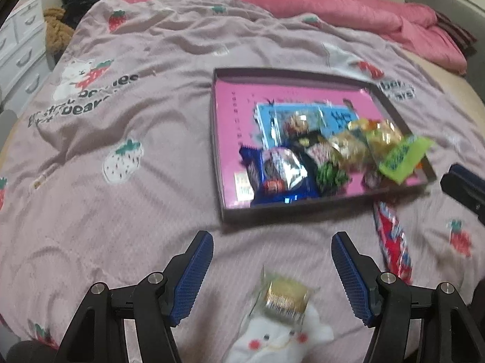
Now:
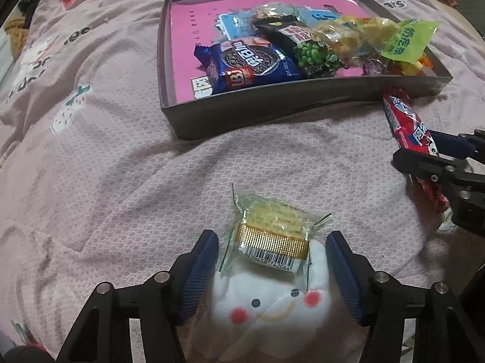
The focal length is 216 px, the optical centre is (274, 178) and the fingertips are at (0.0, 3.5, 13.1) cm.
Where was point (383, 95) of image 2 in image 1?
[374, 201]
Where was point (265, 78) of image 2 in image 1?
[292, 192]
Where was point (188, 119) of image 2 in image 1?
[236, 216]
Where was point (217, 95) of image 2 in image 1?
[261, 206]
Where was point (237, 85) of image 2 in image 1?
[272, 195]
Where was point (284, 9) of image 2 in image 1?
[311, 121]
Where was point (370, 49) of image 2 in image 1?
[371, 159]
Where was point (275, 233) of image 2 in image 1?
[288, 297]
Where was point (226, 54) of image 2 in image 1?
[266, 165]
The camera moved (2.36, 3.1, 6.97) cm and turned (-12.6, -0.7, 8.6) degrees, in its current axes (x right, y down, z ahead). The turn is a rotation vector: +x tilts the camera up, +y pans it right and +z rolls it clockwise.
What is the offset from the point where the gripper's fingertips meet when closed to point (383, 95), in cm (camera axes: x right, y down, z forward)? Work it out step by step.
Same point in image 1: (374, 201)
Lens distortion: too large to triangulate
Depth ~ 16.4 cm
Right of the camera ~ 9.6 cm
Down from the camera ~ -7.3 cm
Offset = (right, down, depth) - fingertips = (9.6, -7.3, 16.4) - (0.0, 3.5, 13.1) = (9.6, -10.8, 3.3) cm
Would closing now pinch that exact spot? no
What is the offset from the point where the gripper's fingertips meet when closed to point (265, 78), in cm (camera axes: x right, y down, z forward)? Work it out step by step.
Same point in image 1: (292, 192)
Lens distortion: too large to triangulate
Depth ~ 13.3 cm
Right of the camera ~ -0.6 cm
Down from the camera ~ -6.7 cm
Offset = (right, down, depth) - fingertips = (-0.6, -6.7, 13.3) - (0.0, 3.5, 13.1) = (-0.6, -10.2, 0.2) cm
Would closing now pinch that exact spot? no
